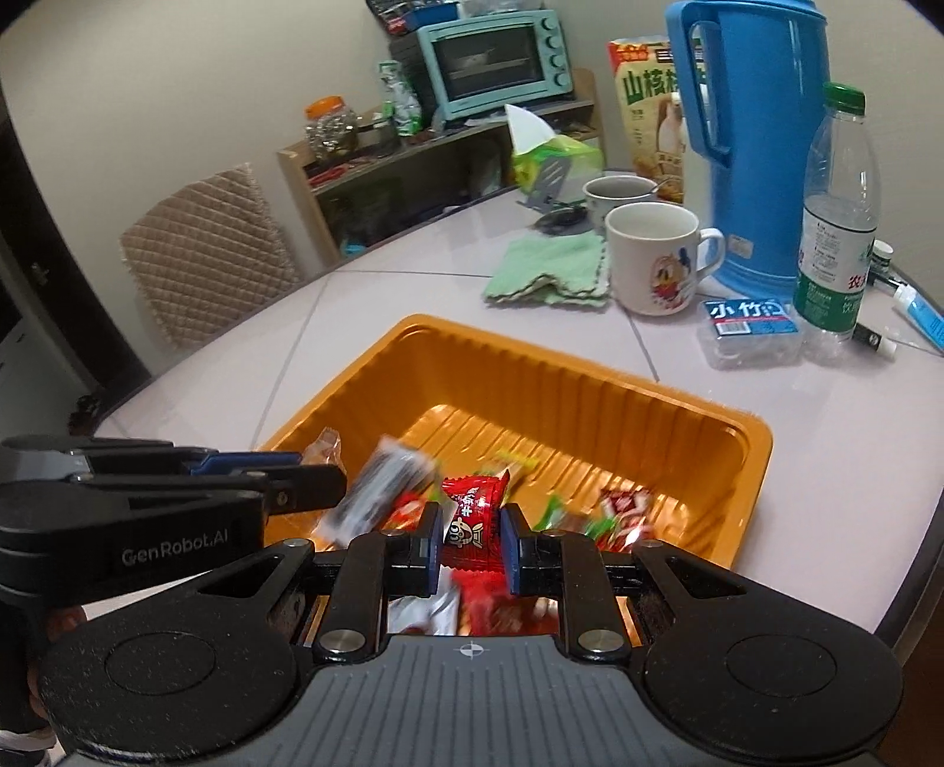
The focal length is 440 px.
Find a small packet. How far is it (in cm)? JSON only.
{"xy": [473, 547], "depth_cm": 13.7}
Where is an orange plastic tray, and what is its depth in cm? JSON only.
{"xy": [460, 392], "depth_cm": 34.0}
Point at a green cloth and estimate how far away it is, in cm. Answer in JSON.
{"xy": [546, 270], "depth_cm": 41.7}
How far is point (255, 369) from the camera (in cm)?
48.6
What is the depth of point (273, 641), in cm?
5.3
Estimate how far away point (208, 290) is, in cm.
102.9
